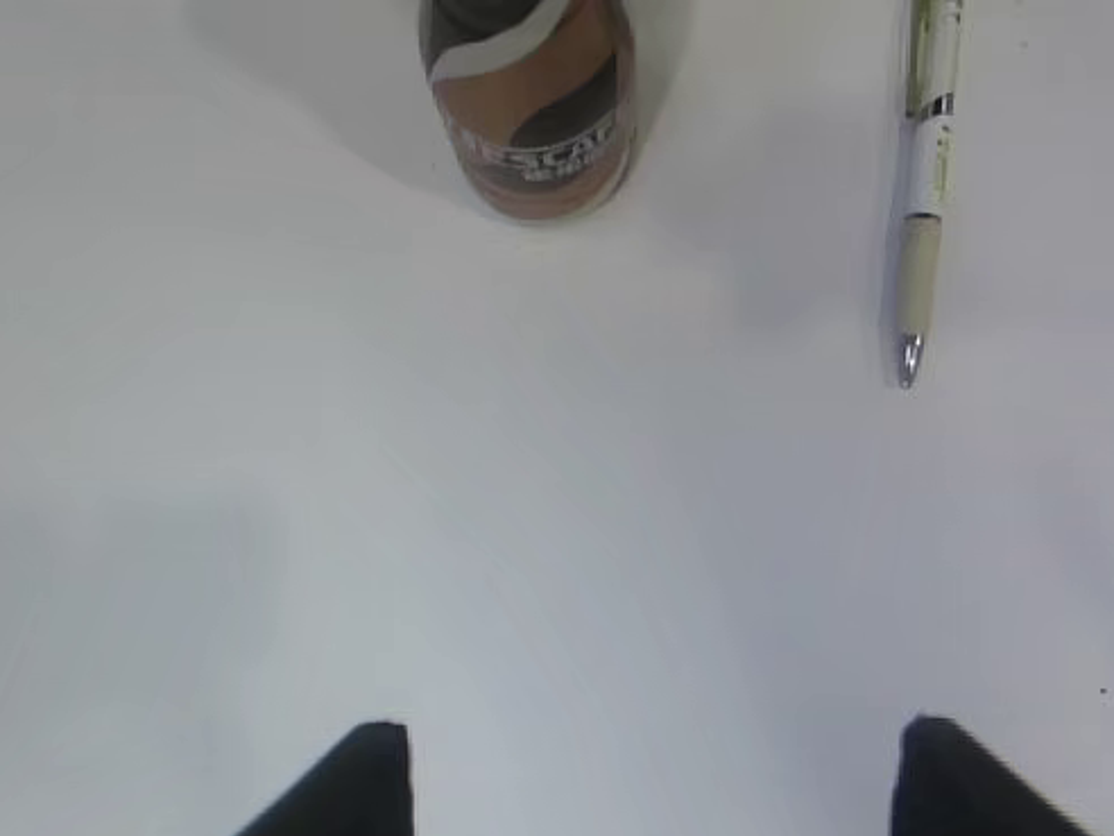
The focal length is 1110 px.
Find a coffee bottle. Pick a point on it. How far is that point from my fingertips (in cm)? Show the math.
Where the fingertips would meet: pixel (652, 800), depth ≈ 12.0 cm
Coffee bottle: pixel (530, 78), depth ≈ 27.2 cm
Ahead = object depth - fingertip depth = 27.2 - 12.0 = 15.2 cm
Right of the fingertips ≈ -2.7 cm
Down from the fingertips ≈ -13.6 cm
Total distance = sqrt(ahead^2 + right^2 + down^2) = sqrt(15.2^2 + (-2.7)^2 + (-13.6)^2) = 20.6 cm
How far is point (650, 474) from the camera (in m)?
0.357
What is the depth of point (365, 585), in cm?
35.4
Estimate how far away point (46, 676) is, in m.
0.351
